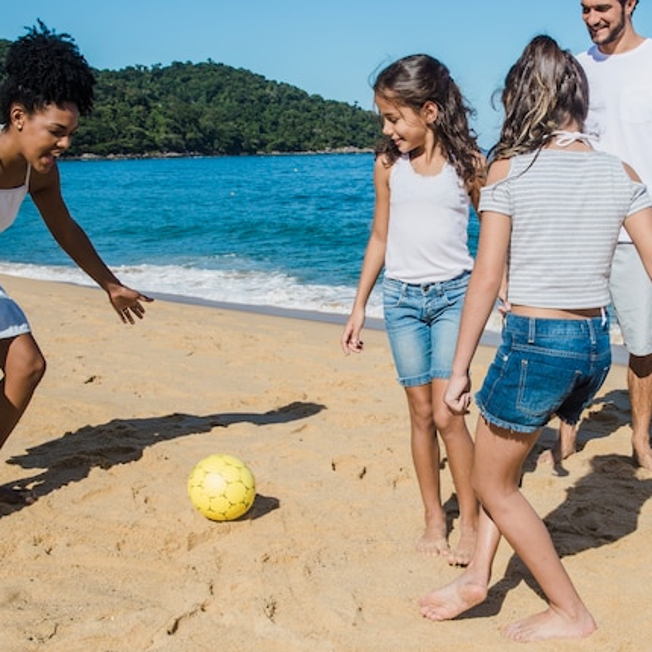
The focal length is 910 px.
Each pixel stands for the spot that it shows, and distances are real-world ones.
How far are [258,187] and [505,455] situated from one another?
167 feet

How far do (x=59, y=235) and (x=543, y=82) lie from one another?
275 centimetres

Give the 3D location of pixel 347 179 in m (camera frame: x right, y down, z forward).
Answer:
(1.45, -9.77, 60.82)

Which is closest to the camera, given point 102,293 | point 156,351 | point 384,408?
point 384,408

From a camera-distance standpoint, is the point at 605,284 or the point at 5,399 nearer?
the point at 605,284

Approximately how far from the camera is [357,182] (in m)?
55.8

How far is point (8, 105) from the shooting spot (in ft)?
13.0

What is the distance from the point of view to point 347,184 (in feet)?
177

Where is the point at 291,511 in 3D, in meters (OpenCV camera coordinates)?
(-0.17, 0.89, 4.38)

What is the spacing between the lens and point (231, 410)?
20.3ft

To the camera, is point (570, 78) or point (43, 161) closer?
point (570, 78)

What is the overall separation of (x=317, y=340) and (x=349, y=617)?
5.60m

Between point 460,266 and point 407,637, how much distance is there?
4.86 feet

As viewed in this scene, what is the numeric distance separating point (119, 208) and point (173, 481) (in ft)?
110

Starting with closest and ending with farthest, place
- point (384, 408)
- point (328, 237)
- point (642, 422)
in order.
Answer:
point (642, 422)
point (384, 408)
point (328, 237)

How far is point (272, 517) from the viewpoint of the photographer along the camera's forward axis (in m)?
4.31

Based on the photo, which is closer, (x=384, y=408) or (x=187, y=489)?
(x=187, y=489)

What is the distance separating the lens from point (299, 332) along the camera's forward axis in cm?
941

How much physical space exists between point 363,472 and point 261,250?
16.9m

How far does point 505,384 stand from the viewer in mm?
2976

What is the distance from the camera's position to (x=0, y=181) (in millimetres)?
4000

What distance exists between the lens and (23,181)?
13.6ft

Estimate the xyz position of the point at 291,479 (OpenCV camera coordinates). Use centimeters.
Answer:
(-18, 81, 481)
